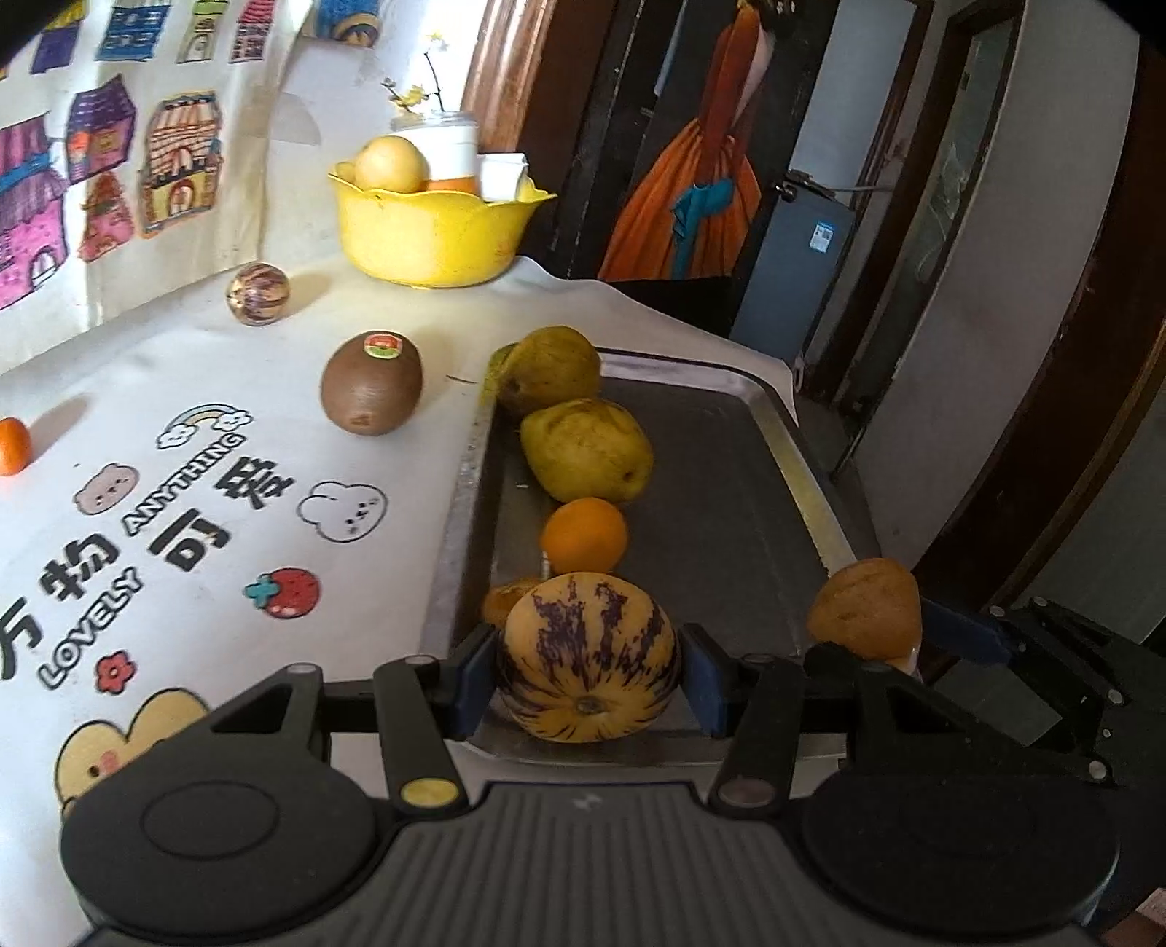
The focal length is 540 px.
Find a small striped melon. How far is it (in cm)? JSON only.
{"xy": [589, 655], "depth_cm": 12.4}
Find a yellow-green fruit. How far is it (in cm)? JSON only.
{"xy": [584, 449], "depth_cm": 23.4}
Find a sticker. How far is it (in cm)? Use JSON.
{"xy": [342, 511], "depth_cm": 22.3}
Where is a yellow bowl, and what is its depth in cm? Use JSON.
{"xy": [431, 238], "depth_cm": 38.9}
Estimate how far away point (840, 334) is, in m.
2.121
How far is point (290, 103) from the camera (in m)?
0.310
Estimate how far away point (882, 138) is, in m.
1.618
